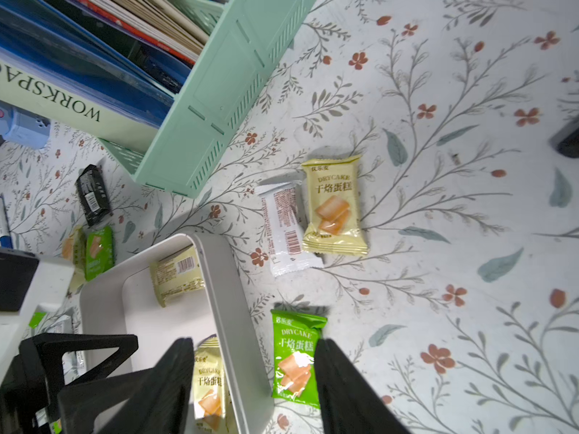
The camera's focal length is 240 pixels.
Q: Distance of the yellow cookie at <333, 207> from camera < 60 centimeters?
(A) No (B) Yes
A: (B)
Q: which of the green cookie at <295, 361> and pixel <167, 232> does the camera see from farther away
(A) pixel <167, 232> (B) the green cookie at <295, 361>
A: (A)
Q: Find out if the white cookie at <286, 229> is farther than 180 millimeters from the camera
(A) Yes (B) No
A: (A)
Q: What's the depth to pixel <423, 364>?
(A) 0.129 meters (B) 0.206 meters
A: (B)
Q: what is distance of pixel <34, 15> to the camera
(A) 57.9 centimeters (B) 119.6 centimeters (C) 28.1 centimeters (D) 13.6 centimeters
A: (D)
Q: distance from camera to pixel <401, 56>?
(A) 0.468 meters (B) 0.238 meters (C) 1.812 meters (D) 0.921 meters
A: (B)
